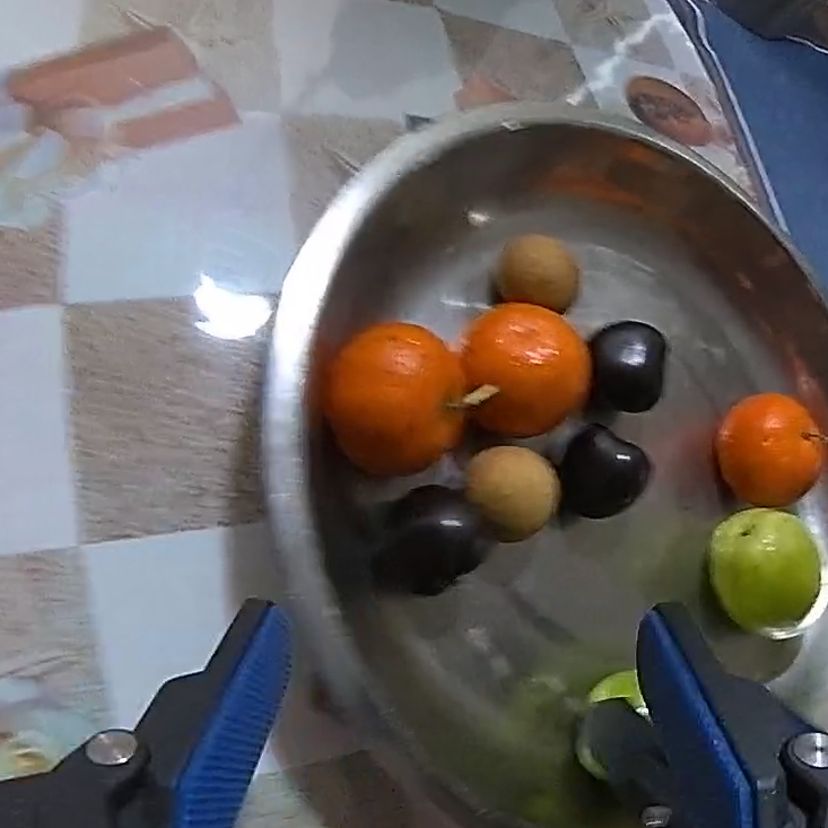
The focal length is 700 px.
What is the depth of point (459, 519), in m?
0.165
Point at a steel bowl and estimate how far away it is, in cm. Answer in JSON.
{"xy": [467, 686], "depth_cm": 17.7}
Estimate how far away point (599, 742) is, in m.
0.158
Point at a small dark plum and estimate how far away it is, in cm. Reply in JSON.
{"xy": [435, 538], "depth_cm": 16.3}
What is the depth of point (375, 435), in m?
0.158
